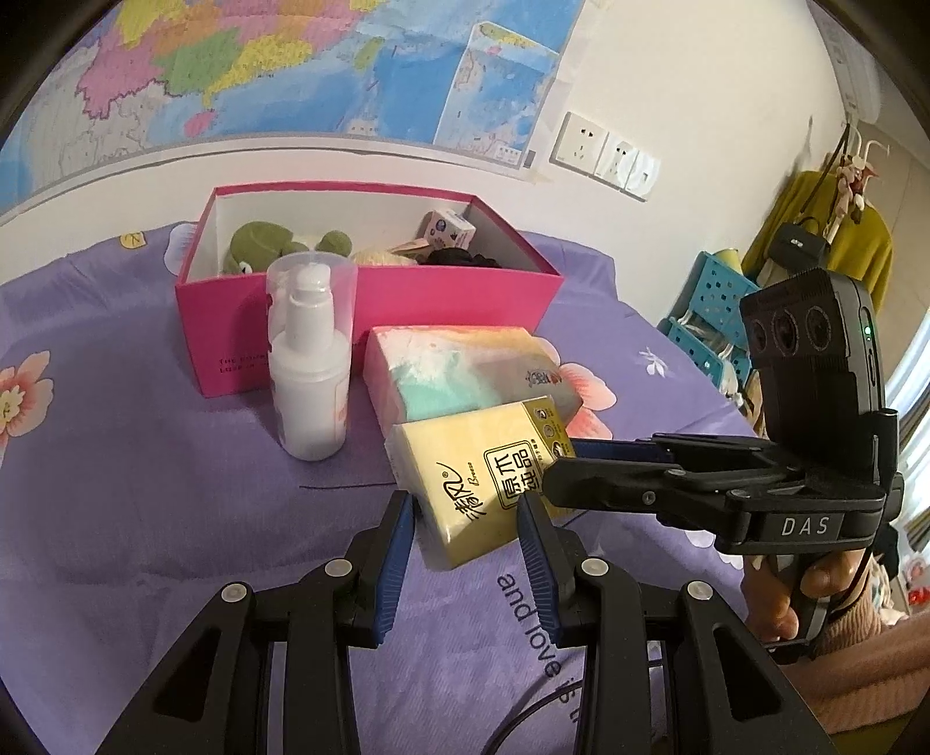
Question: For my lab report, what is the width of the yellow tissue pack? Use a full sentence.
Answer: Width-wise, the yellow tissue pack comes in at 50 mm.

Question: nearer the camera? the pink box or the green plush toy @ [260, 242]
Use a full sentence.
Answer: Looking at the pink box and the green plush toy @ [260, 242], the camera sits closer to the pink box.

